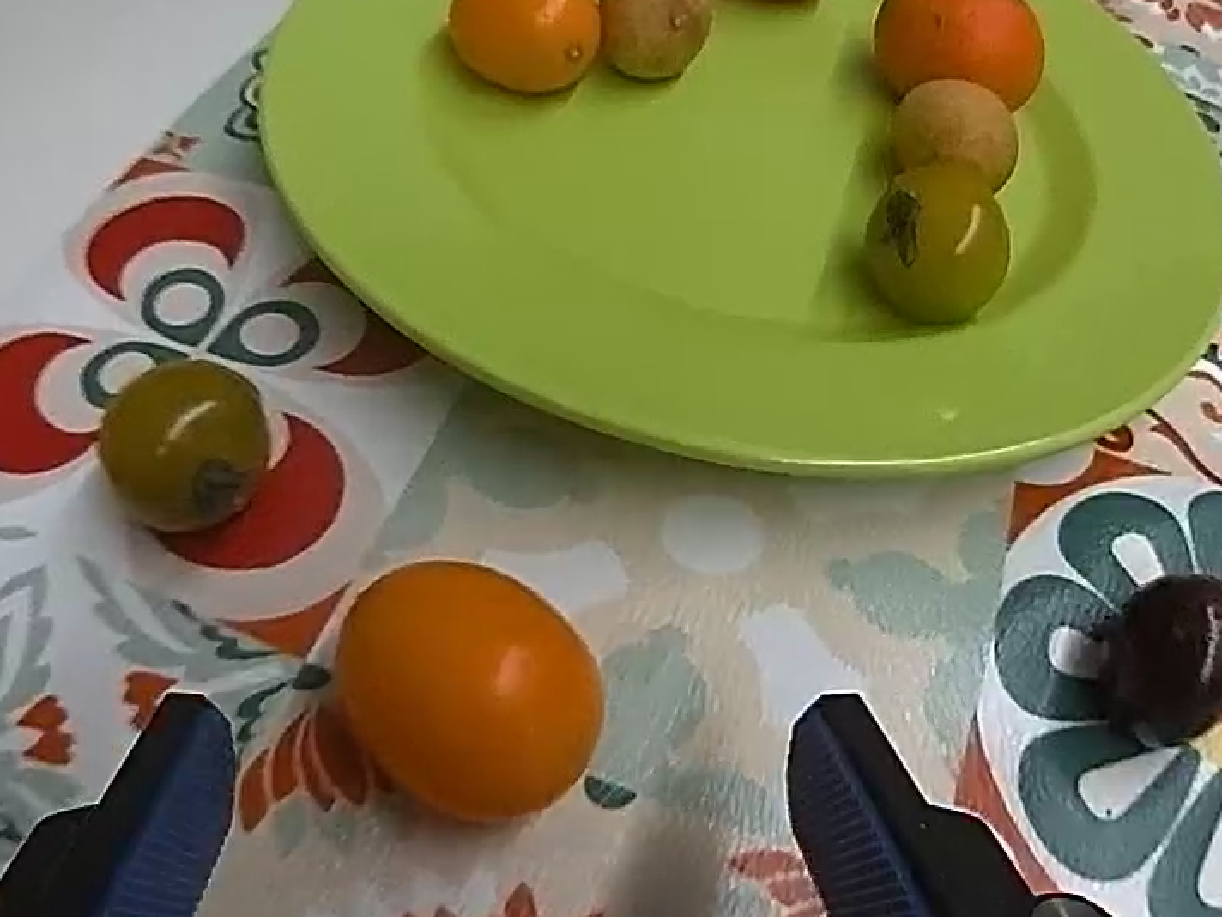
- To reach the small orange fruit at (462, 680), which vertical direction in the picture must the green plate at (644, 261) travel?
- down
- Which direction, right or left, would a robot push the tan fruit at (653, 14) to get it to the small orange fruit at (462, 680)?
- left
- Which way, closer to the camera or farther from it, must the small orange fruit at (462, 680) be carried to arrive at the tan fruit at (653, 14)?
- farther
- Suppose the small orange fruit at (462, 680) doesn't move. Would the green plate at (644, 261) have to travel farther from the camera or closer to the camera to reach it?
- closer
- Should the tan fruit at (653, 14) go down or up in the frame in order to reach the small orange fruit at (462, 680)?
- down
